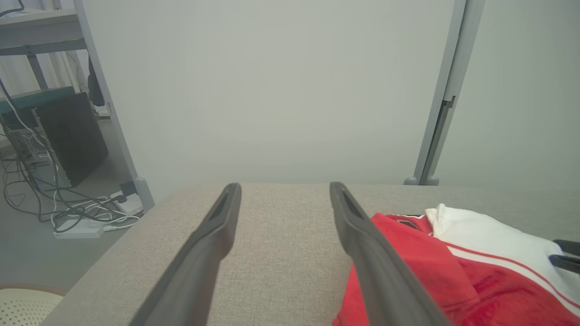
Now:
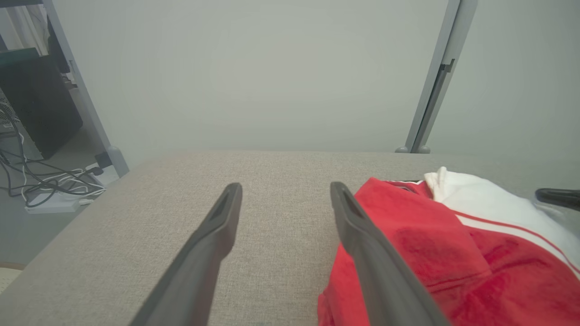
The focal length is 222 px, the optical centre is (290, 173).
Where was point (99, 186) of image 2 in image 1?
[123, 214]
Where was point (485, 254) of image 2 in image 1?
[476, 283]
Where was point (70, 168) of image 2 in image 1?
[96, 196]
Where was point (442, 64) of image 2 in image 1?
[444, 100]
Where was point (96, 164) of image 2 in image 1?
[120, 192]
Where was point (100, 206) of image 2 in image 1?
[136, 235]
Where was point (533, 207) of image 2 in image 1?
[525, 240]
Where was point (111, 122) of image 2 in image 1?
[140, 156]
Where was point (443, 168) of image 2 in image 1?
[441, 205]
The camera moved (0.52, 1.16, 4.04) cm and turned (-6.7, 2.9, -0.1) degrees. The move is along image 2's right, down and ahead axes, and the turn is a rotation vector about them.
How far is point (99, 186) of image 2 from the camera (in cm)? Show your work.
In image 1: (123, 214)
Lens distortion: small
With the camera's turn undone = (123, 214) rotated by (6.7, -2.9, 0.1) degrees = (107, 188)
Shift in x = 107 - 99 = 8 px, too small to triangulate
Estimated depth ~ 92.9 cm
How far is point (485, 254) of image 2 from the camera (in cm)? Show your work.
In image 1: (476, 283)
Lens distortion: too large to triangulate
Estimated depth ~ 15.9 cm
